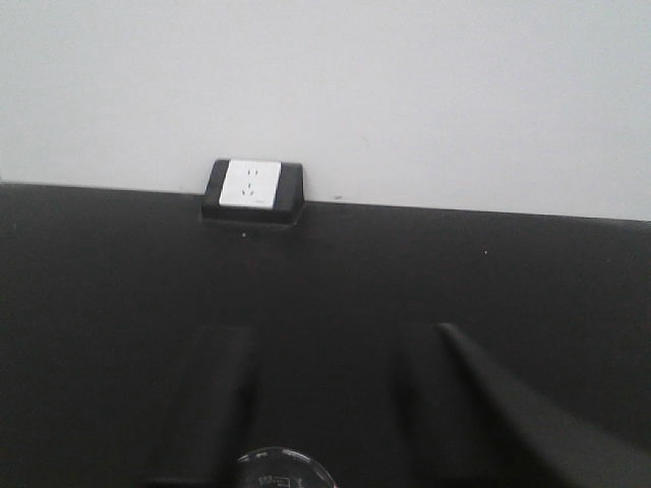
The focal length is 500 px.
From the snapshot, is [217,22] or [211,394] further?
[217,22]

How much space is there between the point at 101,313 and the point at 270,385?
0.235 metres

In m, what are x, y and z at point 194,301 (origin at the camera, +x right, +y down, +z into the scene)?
(-0.157, 0.087, 0.600)

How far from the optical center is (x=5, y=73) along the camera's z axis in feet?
2.661

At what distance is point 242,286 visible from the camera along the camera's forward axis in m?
0.625

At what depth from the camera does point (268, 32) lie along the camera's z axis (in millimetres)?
715

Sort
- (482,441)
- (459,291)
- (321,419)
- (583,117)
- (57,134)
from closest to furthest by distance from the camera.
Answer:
(482,441) < (321,419) < (459,291) < (583,117) < (57,134)

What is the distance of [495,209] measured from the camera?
0.790m

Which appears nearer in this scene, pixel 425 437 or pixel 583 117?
pixel 425 437

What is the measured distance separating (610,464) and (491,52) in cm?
67.5

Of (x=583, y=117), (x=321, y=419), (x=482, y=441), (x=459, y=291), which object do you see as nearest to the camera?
(x=482, y=441)

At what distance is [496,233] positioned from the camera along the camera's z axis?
0.730 metres

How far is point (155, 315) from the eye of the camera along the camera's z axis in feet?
1.898

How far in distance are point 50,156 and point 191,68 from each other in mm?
318

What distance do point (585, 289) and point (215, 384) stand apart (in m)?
0.611

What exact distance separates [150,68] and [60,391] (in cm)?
49.1

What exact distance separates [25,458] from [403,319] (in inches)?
14.75

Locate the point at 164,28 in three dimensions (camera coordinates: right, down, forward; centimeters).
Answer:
(-23.5, -29.0, 73.5)

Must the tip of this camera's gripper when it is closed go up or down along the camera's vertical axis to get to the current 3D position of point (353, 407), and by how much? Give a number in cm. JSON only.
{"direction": "down", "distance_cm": 13.2}

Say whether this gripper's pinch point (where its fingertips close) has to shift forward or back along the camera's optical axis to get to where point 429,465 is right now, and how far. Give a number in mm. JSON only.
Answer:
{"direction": "back", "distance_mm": 38}

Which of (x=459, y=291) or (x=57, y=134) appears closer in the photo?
(x=459, y=291)

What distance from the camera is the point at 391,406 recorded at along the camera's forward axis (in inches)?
18.05

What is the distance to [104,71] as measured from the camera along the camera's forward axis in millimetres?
782

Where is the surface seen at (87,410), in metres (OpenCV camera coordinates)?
(-0.216, 0.165, 0.461)

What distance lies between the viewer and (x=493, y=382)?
0.130m

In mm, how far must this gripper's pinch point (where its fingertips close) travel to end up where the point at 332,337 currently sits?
430

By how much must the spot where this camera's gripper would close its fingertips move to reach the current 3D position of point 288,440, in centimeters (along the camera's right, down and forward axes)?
(-3.2, 14.9, 30.6)
